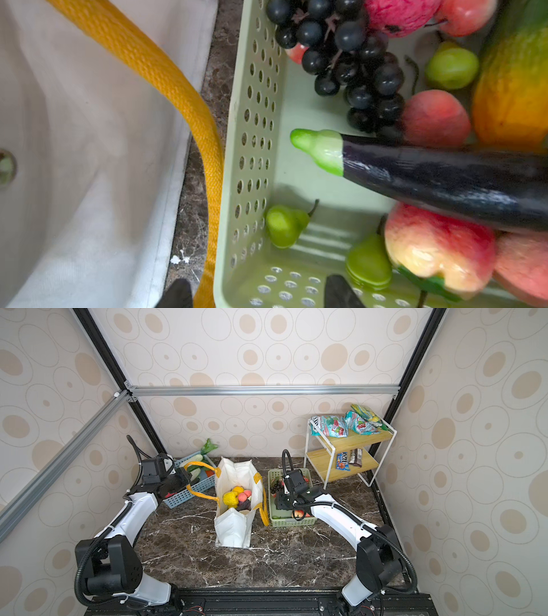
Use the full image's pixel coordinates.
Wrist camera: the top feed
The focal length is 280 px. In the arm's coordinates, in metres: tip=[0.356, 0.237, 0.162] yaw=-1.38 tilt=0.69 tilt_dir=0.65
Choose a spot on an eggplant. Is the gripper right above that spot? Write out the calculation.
Eggplant: at (467, 182)
Spot straight below the gripper: (317, 221)
Offset right in the image: about 0.088 m
Offset up in the image: about 0.032 m
Image right, in the arm's axes = (cos(yaw), sin(yaw)) = (cos(-1.38), sin(-1.38)) = (0.190, -0.982)
Image up, in the arm's axes = (-sin(yaw), cos(yaw)) = (0.982, 0.190)
Move = offset right * image right + offset up * image up = 0.088 * (0.190, -0.982) + 0.032 * (0.982, 0.190) = (0.048, -0.080) m
Target = tip + move = (0.356, 0.237) + (0.048, -0.080) = (0.404, 0.157) m
Length of the move = sqrt(0.048^2 + (-0.080)^2) = 0.093 m
Lined up (within 0.02 m)? 0.093 >= 0.02, so no
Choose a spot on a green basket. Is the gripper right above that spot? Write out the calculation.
Green basket: at (239, 101)
Spot straight below the gripper: (317, 221)
Offset right in the image: about -0.035 m
Offset up in the image: about 0.080 m
Image right, in the arm's axes = (cos(yaw), sin(yaw)) = (cos(-1.38), sin(-1.38)) = (0.190, -0.982)
Image up, in the arm's axes = (-sin(yaw), cos(yaw)) = (0.982, 0.190)
Move = offset right * image right + offset up * image up = -0.035 * (0.190, -0.982) + 0.080 * (0.982, 0.190) = (0.072, 0.050) m
Target = tip + move = (0.356, 0.237) + (0.072, 0.050) = (0.428, 0.287) m
Length of the move = sqrt(0.072^2 + 0.050^2) = 0.088 m
Lined up (within 0.02 m)? 0.088 >= 0.02, so no
